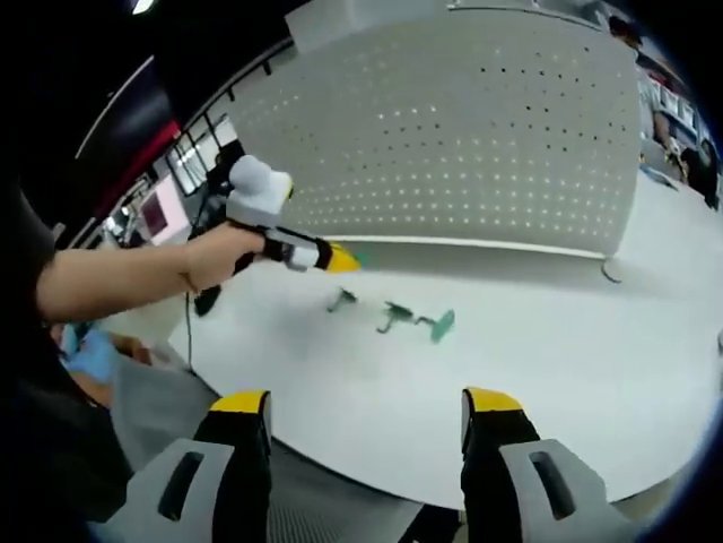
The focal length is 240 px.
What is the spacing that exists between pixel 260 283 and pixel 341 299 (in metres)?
0.23

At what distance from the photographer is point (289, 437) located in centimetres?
23.6

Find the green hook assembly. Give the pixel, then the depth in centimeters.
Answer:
(443, 326), 27.7 centimeters

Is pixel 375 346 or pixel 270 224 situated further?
pixel 375 346

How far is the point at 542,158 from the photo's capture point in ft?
0.74

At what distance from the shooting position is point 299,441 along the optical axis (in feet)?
0.75

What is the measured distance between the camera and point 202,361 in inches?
14.59

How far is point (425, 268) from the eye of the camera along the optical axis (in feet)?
1.23

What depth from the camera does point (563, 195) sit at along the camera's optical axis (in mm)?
242

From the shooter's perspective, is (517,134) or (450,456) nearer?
(450,456)

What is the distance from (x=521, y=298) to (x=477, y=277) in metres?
0.07

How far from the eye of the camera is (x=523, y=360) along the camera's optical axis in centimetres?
22.1

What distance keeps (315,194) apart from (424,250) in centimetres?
23.5

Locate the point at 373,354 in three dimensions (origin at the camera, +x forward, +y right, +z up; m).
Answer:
(0.294, 0.009, -0.094)

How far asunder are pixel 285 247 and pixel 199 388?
12.70 inches

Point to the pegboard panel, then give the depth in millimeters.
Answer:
[473,136], 253 millimeters

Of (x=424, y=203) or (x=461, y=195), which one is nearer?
(x=461, y=195)

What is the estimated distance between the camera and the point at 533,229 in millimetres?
306

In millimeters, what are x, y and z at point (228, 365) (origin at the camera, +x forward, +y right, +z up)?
(346, -237, -147)
